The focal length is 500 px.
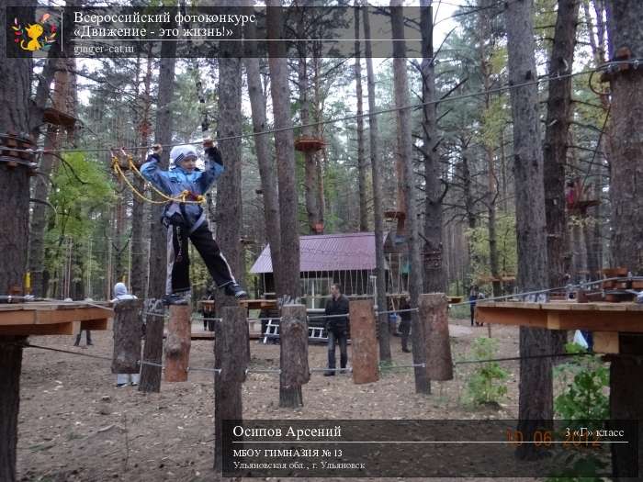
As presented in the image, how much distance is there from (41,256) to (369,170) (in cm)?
2272

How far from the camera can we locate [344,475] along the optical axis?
5.29 metres

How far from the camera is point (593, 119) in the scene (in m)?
14.9

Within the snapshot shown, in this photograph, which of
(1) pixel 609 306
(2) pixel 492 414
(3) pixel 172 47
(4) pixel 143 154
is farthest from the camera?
(4) pixel 143 154

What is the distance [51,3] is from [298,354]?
33.0ft

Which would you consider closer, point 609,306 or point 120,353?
point 609,306

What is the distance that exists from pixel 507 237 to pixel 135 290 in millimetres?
16905

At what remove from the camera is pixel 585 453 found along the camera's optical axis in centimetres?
512

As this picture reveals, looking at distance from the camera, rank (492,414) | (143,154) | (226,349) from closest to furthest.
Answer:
1. (226,349)
2. (492,414)
3. (143,154)

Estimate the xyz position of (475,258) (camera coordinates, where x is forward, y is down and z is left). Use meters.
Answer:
(28.11, 0.99, -8.73)

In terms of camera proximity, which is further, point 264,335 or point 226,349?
point 264,335

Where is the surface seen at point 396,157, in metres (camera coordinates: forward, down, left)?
(24.56, -4.15, -3.71)

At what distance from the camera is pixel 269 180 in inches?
389

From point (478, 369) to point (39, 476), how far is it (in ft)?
19.7

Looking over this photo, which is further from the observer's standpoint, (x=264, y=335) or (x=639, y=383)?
(x=264, y=335)

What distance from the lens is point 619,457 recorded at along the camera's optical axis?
12.0 feet

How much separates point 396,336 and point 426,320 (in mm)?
13721

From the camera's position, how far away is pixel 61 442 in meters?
6.12

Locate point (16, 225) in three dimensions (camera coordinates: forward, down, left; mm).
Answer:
(4172, -132, 2572)

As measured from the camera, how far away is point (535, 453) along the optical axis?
5.52m

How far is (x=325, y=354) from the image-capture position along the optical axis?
13.1 m

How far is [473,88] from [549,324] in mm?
18645

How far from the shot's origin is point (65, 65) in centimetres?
1003
